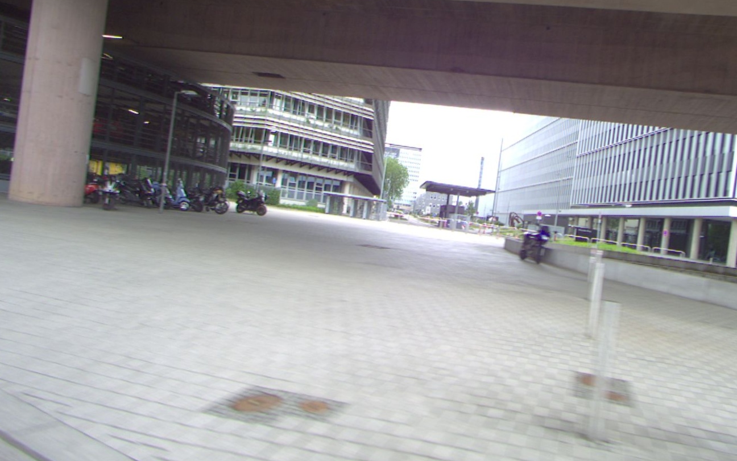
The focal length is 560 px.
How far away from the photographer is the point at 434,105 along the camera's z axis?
31.7 m

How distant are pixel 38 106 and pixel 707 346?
19.5 meters

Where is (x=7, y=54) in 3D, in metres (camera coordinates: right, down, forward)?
(-13.60, -6.45, 23.04)

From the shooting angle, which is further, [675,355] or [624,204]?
[624,204]

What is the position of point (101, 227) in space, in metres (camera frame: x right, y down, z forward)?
(-6.06, -0.06, 13.72)

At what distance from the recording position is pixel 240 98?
69110 millimetres

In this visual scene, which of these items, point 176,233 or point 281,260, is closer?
point 281,260

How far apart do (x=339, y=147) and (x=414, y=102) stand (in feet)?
139

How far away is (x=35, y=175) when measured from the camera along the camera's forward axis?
18.8m

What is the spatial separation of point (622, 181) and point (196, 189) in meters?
61.0

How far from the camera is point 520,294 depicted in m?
9.67

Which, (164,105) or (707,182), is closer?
(164,105)

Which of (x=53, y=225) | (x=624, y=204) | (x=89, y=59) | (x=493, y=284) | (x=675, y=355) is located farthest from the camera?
(x=624, y=204)

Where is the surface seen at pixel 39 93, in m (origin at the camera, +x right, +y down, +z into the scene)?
(-10.12, -4.11, 18.75)

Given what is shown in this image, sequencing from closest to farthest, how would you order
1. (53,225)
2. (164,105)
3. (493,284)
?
(493,284)
(53,225)
(164,105)

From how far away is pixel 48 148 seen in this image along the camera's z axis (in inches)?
743

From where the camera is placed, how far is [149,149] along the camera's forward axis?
2835cm

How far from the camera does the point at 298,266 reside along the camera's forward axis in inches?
416

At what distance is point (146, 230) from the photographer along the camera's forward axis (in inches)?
566

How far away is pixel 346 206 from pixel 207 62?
4678cm

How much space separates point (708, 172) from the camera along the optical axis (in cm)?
5302

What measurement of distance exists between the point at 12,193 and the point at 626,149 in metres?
72.3

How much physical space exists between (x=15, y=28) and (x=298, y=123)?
4506 centimetres
